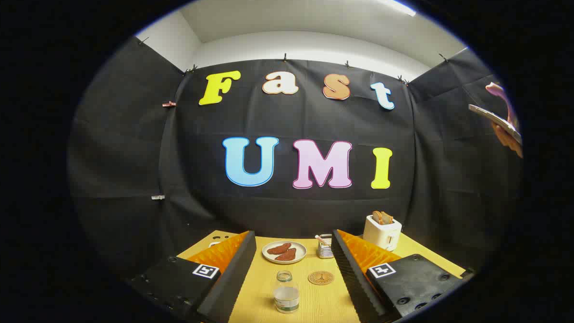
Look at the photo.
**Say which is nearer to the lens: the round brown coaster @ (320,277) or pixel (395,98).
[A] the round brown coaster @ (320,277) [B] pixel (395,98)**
A

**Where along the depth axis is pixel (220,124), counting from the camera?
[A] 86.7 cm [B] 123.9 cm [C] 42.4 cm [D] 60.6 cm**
A

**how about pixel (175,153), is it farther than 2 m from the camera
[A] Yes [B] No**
B

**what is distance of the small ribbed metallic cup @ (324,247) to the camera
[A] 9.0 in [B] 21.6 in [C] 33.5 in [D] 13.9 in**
B

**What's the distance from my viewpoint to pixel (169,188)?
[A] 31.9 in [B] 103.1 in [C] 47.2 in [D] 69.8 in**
A

